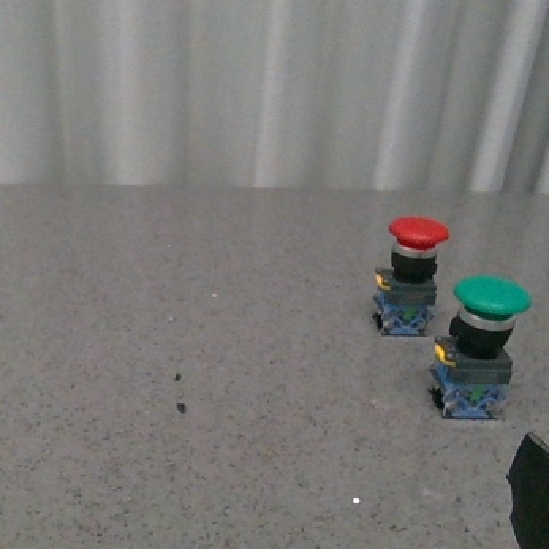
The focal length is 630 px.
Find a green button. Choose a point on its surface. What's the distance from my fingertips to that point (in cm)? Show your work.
Where the fingertips would meet: at (236, 463), depth: about 10.2 cm
Green button: at (495, 298), depth: about 32.5 cm
Forward = object depth - fingertip depth = 32.5 - 10.2 = 22.3 cm
Right of the fingertips: about 15.4 cm
Down from the fingertips: about -3.8 cm
Total distance = sqrt(forward^2 + right^2 + down^2) = sqrt(22.3^2 + 15.4^2 + (-3.8)^2) = 27.4 cm
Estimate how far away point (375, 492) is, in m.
0.304
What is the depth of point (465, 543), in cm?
27.7
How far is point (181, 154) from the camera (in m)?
0.742
